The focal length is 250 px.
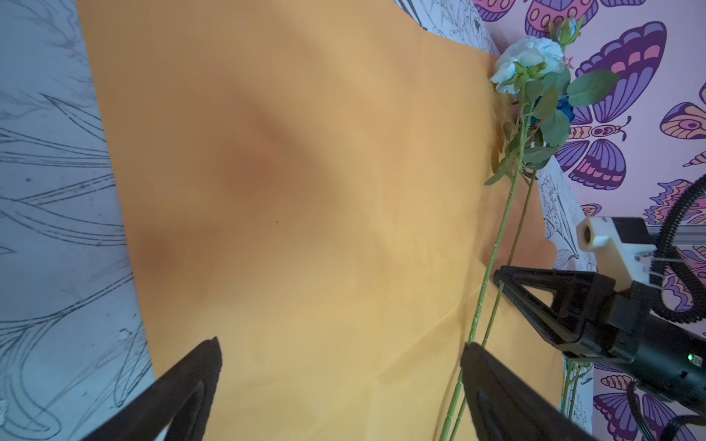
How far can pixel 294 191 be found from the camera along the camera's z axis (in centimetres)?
17.0

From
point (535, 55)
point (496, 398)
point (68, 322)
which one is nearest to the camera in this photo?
point (496, 398)

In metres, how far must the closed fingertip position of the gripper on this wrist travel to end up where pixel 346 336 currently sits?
0.10

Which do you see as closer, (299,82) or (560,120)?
(299,82)

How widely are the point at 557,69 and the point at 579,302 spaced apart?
266mm

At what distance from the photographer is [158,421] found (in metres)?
0.07

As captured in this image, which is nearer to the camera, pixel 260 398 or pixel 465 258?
pixel 260 398

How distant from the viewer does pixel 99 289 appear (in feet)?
0.37

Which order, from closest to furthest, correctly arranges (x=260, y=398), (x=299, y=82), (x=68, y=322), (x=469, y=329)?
(x=68, y=322) → (x=260, y=398) → (x=299, y=82) → (x=469, y=329)

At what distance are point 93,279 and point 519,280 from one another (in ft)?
1.17

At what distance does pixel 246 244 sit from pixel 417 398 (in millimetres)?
205

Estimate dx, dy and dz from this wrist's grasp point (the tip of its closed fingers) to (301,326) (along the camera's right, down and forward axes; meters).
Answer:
(-0.025, 0.019, 0.072)

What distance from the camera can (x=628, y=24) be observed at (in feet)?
1.11

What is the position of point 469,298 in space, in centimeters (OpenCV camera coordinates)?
(15.2, 9.0, 28.7)

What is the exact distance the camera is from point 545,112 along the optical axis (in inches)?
12.00

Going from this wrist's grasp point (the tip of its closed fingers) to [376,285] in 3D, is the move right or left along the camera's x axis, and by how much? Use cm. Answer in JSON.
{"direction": "right", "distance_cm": 3.2}

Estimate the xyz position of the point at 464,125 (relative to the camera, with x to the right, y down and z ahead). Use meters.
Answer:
(0.156, -0.105, 0.308)

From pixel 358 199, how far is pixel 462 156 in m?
0.17

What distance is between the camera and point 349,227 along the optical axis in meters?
0.19

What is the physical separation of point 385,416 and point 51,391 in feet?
0.67

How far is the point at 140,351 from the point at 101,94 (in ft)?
0.38

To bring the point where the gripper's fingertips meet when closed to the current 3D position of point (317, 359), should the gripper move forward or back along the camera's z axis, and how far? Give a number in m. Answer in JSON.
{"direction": "forward", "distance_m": 0.077}

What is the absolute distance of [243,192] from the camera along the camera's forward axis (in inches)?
5.95

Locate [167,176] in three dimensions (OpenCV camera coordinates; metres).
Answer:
(-0.089, -0.019, 0.129)

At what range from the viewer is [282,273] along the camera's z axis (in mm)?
161

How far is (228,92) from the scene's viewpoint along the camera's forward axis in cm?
15.0
